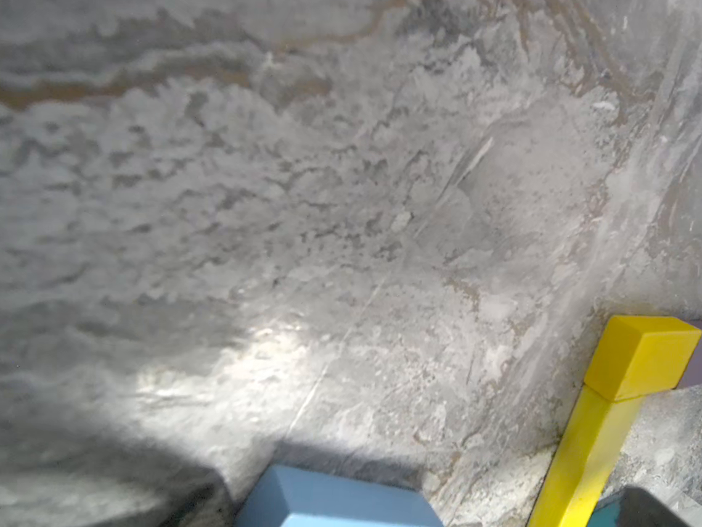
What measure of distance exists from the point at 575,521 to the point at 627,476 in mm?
88

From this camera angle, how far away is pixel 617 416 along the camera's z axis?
0.155 m

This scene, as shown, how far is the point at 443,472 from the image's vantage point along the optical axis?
13.6 centimetres

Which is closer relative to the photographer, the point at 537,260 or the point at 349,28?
the point at 349,28

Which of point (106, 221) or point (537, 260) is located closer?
point (106, 221)

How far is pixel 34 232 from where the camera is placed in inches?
2.76

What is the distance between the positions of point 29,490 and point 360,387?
64 millimetres

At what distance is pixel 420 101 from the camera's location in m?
0.088

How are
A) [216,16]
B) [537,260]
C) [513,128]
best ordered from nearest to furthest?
[216,16] → [513,128] → [537,260]

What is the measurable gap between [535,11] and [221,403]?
0.108 meters

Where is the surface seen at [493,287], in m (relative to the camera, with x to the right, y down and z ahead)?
(0.042, 0.007, 0.116)

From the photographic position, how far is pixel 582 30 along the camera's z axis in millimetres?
99

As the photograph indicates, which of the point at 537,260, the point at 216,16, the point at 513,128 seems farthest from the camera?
the point at 537,260

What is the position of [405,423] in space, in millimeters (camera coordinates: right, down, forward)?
(17, 44, 120)

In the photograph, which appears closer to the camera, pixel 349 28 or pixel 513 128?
pixel 349 28

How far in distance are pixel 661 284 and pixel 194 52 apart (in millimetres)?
190

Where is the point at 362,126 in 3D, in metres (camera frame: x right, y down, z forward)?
(0.003, -0.025, 0.084)

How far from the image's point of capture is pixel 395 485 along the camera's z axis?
127 millimetres

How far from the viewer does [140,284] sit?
0.078 meters

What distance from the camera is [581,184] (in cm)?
11.8

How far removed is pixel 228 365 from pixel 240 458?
0.078ft

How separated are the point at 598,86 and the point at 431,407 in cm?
9.9

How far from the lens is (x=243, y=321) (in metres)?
0.088
